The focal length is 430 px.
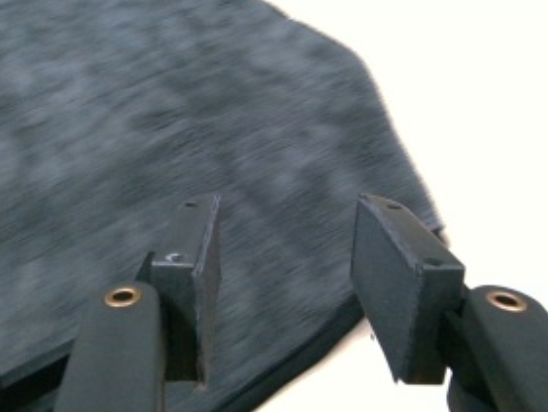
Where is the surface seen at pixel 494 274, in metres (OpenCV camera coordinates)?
(0.097, 0.030, 0.195)

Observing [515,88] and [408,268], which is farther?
[515,88]

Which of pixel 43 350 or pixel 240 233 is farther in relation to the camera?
pixel 240 233

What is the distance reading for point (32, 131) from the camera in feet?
0.75

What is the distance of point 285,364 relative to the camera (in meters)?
0.17

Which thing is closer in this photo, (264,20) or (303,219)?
(303,219)

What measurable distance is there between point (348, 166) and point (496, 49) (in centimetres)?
16.3

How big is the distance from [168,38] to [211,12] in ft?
0.14

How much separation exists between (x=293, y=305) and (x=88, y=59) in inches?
8.19

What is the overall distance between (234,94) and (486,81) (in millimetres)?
161

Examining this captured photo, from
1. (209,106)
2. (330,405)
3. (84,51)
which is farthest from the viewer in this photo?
(84,51)

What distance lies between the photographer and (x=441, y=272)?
72 mm

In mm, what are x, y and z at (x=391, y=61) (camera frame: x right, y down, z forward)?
(77, -95, 283)

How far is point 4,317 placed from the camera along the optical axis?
168mm

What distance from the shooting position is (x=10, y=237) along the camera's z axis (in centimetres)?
18.8

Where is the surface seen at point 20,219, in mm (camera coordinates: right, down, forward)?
(-121, 7, 194)

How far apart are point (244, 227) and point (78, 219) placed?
0.259 feet

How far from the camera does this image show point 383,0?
1.074 ft

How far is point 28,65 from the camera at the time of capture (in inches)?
10.23

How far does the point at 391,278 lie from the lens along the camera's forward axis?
84mm

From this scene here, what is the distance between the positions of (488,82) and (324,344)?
0.20 meters

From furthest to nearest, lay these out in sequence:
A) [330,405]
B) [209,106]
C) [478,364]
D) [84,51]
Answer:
[84,51]
[209,106]
[330,405]
[478,364]

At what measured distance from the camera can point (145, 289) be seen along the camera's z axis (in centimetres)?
6.9
